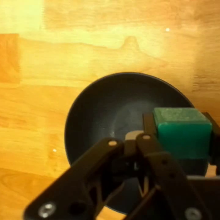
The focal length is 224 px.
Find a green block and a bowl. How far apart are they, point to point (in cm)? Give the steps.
Green block: at (184, 140), depth: about 14.1 cm
Bowl: at (103, 103), depth: about 28.1 cm
Difference across the image: about 7.7 cm
Depth difference = 28.1 - 14.1 = 14.0 cm
Distance = sqrt(difference across the image^2 + depth difference^2) = sqrt(7.7^2 + 14.0^2) = 16.0 cm
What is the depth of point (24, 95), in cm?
35.7
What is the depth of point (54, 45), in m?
0.328
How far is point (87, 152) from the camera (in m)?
0.110
